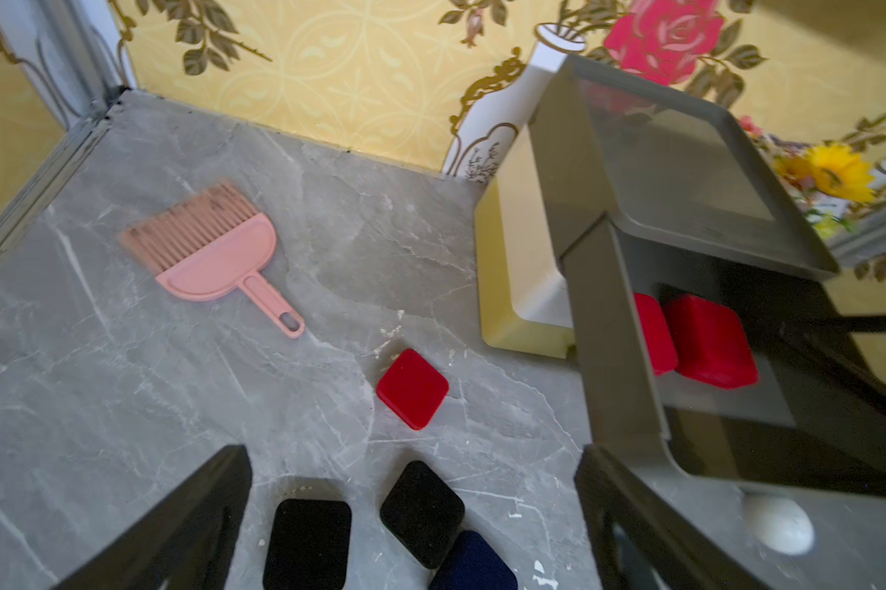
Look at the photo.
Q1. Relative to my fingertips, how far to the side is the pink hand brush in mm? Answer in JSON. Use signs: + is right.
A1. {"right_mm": -210}

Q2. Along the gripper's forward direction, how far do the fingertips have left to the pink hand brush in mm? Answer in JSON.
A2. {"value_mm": 272}

